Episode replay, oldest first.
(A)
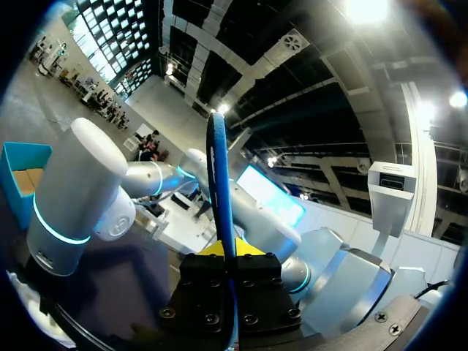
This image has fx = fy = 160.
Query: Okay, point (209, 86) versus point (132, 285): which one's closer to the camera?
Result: Point (132, 285)
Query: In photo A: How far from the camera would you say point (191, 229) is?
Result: 358 cm
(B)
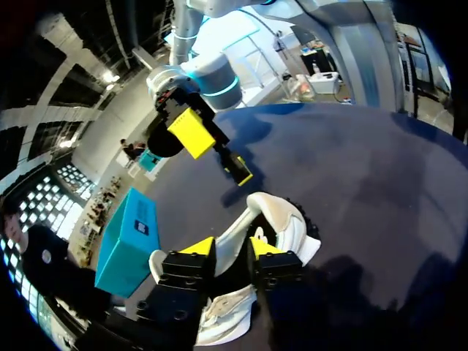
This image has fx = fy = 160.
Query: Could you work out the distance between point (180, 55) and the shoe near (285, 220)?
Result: 67 cm
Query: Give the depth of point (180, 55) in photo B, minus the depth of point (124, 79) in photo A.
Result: -491 cm
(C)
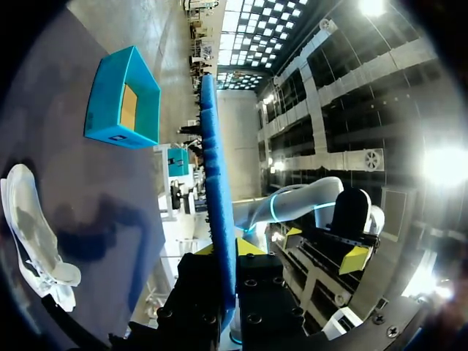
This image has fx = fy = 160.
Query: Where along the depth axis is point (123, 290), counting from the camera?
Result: 34 cm
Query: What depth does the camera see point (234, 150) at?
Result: 841 cm
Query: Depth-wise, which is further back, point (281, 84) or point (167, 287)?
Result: Point (281, 84)
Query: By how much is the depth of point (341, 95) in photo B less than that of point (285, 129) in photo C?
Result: 590 cm
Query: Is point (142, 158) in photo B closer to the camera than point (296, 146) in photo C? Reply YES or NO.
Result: YES
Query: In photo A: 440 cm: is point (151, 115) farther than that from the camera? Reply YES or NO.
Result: YES
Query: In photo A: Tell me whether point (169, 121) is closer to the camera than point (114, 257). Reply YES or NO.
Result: NO
